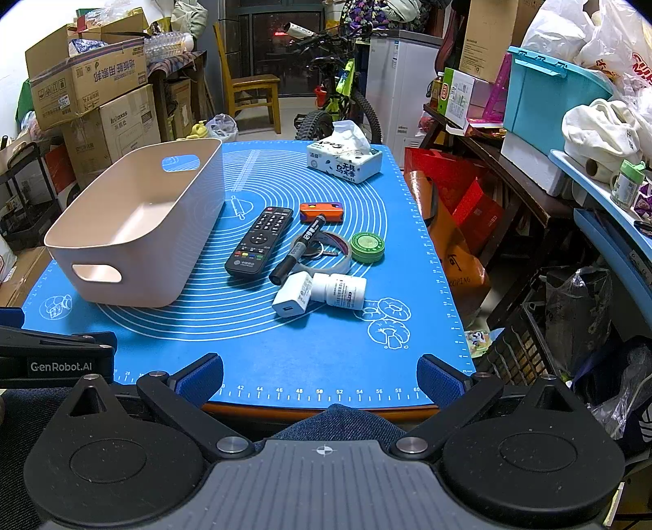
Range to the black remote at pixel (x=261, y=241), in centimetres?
41.1 centimetres
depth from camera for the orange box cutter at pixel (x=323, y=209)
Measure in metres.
0.474 metres
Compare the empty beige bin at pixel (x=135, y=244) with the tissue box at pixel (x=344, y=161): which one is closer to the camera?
The empty beige bin
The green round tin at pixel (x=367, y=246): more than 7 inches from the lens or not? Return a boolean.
True
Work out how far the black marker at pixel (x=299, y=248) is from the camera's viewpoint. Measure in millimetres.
384 millimetres
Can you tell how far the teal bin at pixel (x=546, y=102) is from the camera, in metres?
0.516 metres
